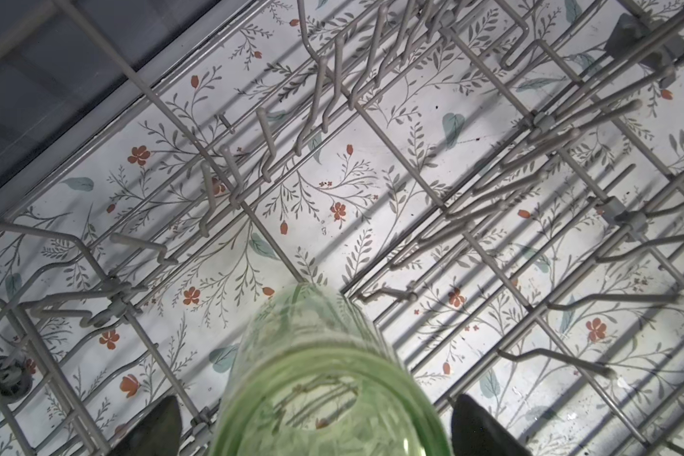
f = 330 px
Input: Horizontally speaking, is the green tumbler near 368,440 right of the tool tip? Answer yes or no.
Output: yes
